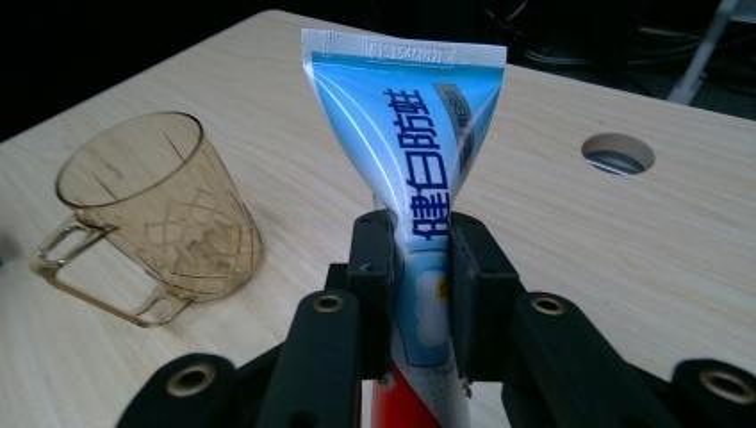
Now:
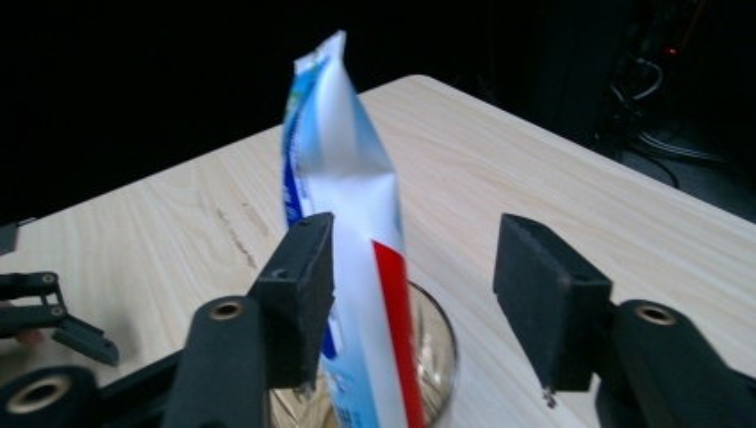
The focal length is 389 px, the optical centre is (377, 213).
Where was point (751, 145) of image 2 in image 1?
[606, 43]
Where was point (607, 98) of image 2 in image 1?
[483, 22]
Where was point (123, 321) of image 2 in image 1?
[4, 236]
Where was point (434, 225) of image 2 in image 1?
[270, 116]
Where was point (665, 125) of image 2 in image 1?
[546, 41]
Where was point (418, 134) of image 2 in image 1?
[263, 56]
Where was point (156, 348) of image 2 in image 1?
[35, 249]
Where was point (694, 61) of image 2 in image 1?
out of view
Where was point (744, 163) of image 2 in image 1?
[605, 60]
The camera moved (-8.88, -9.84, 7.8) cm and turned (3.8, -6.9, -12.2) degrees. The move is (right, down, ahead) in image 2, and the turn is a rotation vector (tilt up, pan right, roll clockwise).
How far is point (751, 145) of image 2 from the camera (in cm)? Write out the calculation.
Match in image 1: (606, 43)
Lens distortion: small
Without the rotation = (606, 43) rotated by (-3.8, 6.9, 12.2) degrees = (699, 119)
Disparity in x = 699 - 751 = -52 px
Pixels from centre = 699 - 377 = 322 px
Depth = (focal length * move right - pixels from centre * move ahead) / disparity = (389 * (-8.88) - 322 * 7.8) / (-52) = (-3454.32 - 2511.6) / (-52) = -5965.92 / (-52) = 114.7 cm
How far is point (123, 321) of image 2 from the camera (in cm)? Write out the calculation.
Match in image 1: (4, 236)
Lens distortion: small
Without the rotation = (4, 236) rotated by (-3.8, 6.9, 12.2) degrees = (85, 191)
Disparity in y = 191 - 321 = -130 px
Pixels from centre = 191 - 213 = -22 px
Depth = (focal length * move down - pixels from centre * move ahead) / disparity = (389 * (-9.84) - (-22) * 7.8) / (-130) = (-3827.76 - (-171.6)) / (-130) = -3656.16 / (-130) = 28.1 cm
